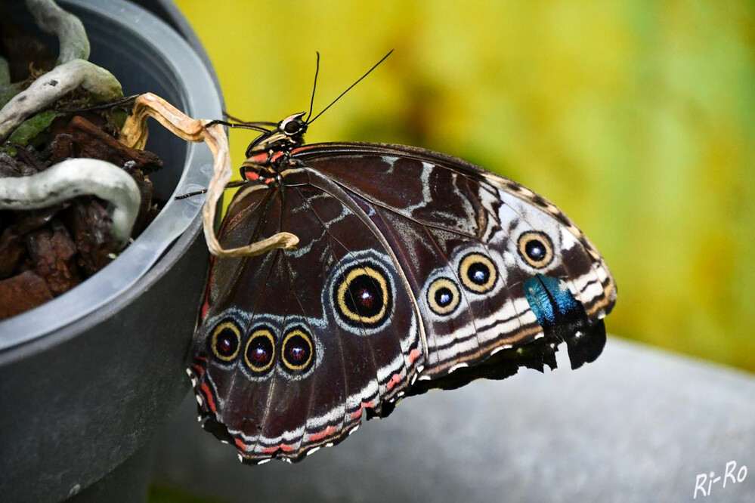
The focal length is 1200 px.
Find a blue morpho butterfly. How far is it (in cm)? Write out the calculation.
Position in the image: (379, 288)
Edges: (197, 331), (590, 243)
Span in pixels = √((590 - 197)² + (331 - 243)²) = 403 px
Real span ≈ 8.3 cm
Depth = focal length × real span / span in pixels = 1200 × 8.3 / 403 = 24.7 cm
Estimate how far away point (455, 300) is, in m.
0.25
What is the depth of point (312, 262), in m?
0.25
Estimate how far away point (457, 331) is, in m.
0.25
